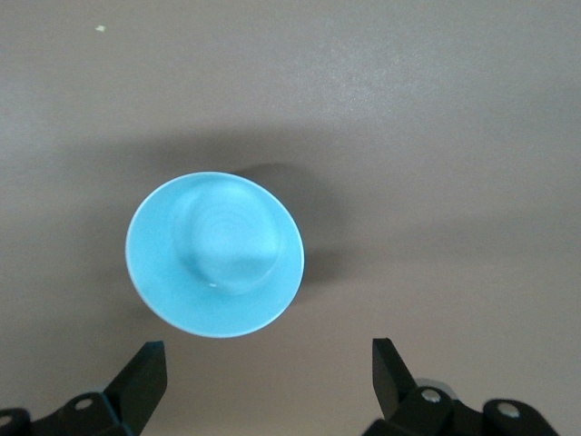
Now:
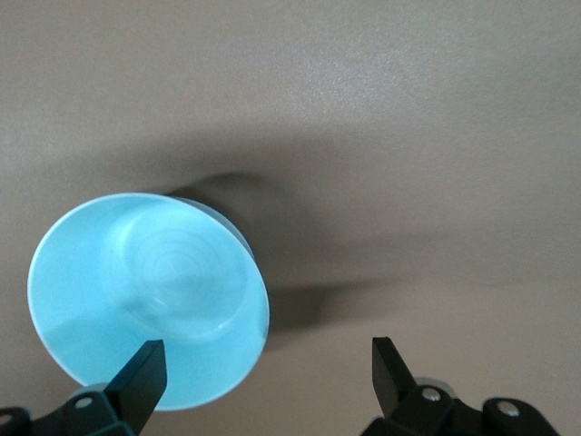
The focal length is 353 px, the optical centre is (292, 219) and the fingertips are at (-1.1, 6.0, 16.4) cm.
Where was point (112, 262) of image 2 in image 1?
[176, 224]
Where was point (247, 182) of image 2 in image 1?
[289, 169]
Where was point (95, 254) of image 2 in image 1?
[166, 219]
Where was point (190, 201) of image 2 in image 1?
[249, 181]
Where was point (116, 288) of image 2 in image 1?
[178, 245]
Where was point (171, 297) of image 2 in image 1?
[219, 256]
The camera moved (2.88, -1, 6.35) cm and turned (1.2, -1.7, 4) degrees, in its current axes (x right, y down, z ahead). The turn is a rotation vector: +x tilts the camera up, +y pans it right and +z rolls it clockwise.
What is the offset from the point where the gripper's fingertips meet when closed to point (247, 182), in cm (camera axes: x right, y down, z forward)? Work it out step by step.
In image 1: (289, 169)
Lens distortion: small
Corrected for the turn = (289, 169) rotated by (-1.2, 1.7, -4) degrees = (296, 176)
Disparity in x = 296 - 247 = 49 px
Pixels from centre = 296 - 292 = 4 px
Depth = (focal length * move right - pixels from centre * move ahead) / disparity = (353 * 2.88 - 4 * 6.35) / 49 = (1016.64 - 25.4) / 49 = 991.24 / 49 = 20.2 cm
Right of the camera = (x - centre x) * depth / focal length = (247 - 292) * 20.2 / 353 = -2.6 cm
Down from the camera = (y - centre y) * depth / focal length = (182 - 219) * 20.2 / 353 = -2.1 cm
Offset = (right, down, depth) - fingertips = (-2.6, -2.1, 20.2) - (-1.1, 6.0, 16.4) = (-1.5, -8.1, 3.8) cm
Would the fingertips close on that exact spot? no
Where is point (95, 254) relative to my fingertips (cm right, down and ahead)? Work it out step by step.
In image 1: (166, 219)
Lens distortion: small
Corrected for the turn = (166, 219) rotated by (-1.2, 1.7, -4) degrees = (178, 235)
Disparity in x = 178 - 95 = 83 px
Pixels from centre = 178 - 292 = -114 px
Depth = (focal length * move right - pixels from centre * move ahead) / disparity = (353 * 2.88 - (-114) * 6.35) / 83 = (1016.64 - (-723.9)) / 83 = 1740.54 / 83 = 21.0 cm
Right of the camera ~ -11.9 cm
Down from the camera ~ 2.1 cm
Offset = (right, down, depth) - fingertips = (-11.9, 2.1, 21.0) - (-1.1, 6.0, 16.4) = (-10.8, -3.9, 4.6) cm
Would the fingertips close on that exact spot? no
